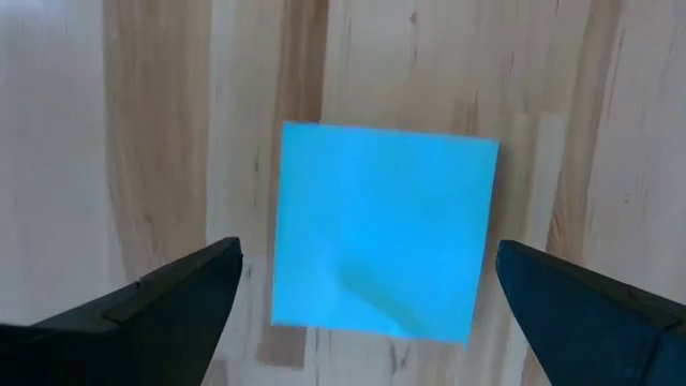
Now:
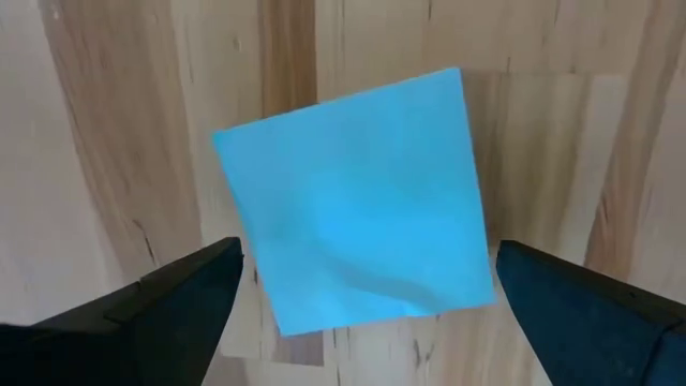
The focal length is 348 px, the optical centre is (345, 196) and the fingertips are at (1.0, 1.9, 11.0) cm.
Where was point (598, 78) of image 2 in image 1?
[544, 118]
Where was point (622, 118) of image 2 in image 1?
[564, 150]
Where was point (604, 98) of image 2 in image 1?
[549, 133]
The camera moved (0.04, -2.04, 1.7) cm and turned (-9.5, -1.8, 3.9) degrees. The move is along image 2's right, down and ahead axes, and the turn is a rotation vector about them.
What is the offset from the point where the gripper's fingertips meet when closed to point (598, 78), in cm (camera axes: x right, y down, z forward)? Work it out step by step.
Same point in image 1: (544, 118)
Lens distortion: small
With the camera's turn undone = (544, 118) rotated by (9.5, 1.8, -3.9) degrees = (563, 37)
Parallax in y = 37 - 78 = -41 px
Pixels from centre = 37 - 196 = -159 px
Depth = (focal length * move down - pixels from centre * move ahead) / parallax = (348 * (-2.04) - (-159) * 1.7) / (-41) = (-709.92 - (-270.3)) / (-41) = -439.62 / (-41) = 10.7 cm
Right of the camera = (x - centre x) * depth / focal length = (598 - 345) * 10.7 / 348 = 7.8 cm
Down from the camera = (y - centre y) * depth / focal length = (78 - 196) * 10.7 / 348 = -3.6 cm
Offset = (right, down, depth) - fingertips = (7.8, -3.6, 10.7) - (1.0, 1.9, 11.0) = (6.8, -5.5, -0.3) cm
Would the fingertips close on that exact spot? no
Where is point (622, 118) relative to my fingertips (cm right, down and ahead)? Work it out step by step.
Same point in image 1: (564, 150)
Lens distortion: small
With the camera's turn undone = (564, 150) rotated by (9.5, 1.8, -3.9) degrees = (583, 71)
Parallax in y = 71 - 118 = -47 px
Pixels from centre = 71 - 196 = -125 px
Depth = (focal length * move down - pixels from centre * move ahead) / parallax = (348 * (-2.04) - (-125) * 1.7) / (-47) = (-709.92 - (-212.5)) / (-47) = -497.42 / (-47) = 10.6 cm
Right of the camera = (x - centre x) * depth / focal length = (622 - 345) * 10.6 / 348 = 8.4 cm
Down from the camera = (y - centre y) * depth / focal length = (118 - 196) * 10.6 / 348 = -2.4 cm
Offset = (right, down, depth) - fingertips = (8.4, -2.4, 10.6) - (1.0, 1.9, 11.0) = (7.4, -4.3, -0.4) cm
Would the fingertips close on that exact spot? no
